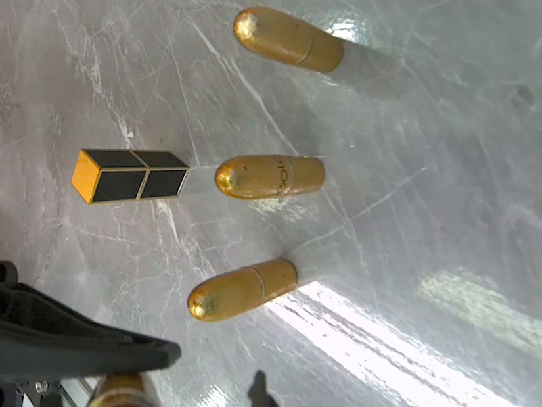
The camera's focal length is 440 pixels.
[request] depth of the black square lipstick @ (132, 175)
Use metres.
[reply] 0.250 meters
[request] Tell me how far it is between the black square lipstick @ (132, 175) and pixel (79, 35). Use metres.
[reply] 0.178 meters
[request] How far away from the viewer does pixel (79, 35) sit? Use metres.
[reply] 0.349 meters
